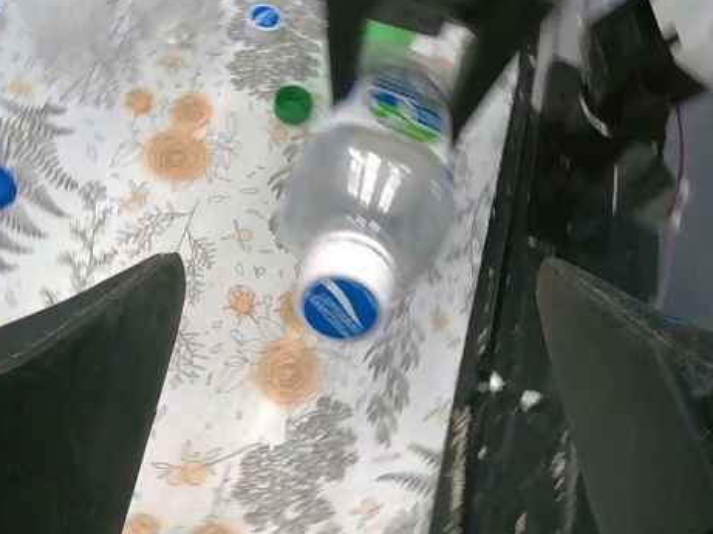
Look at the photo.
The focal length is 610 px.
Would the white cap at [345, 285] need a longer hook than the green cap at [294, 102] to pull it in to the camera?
No.

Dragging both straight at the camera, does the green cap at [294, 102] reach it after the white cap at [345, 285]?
Yes.

